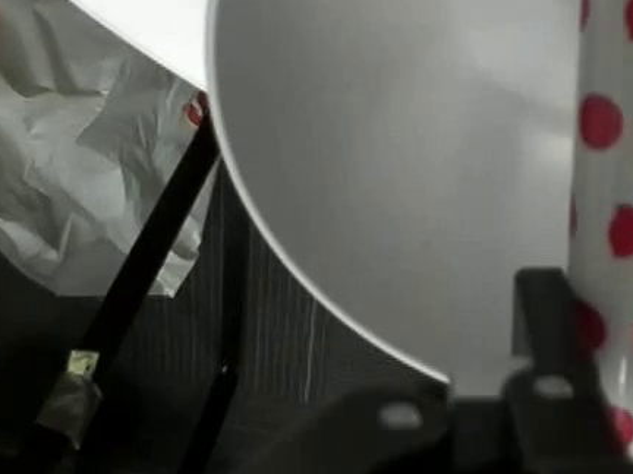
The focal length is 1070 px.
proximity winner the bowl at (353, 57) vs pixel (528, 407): Pixel (528, 407).
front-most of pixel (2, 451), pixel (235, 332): Pixel (235, 332).
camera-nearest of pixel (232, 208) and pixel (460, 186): Pixel (460, 186).
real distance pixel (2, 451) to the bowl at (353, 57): 1.68 m.
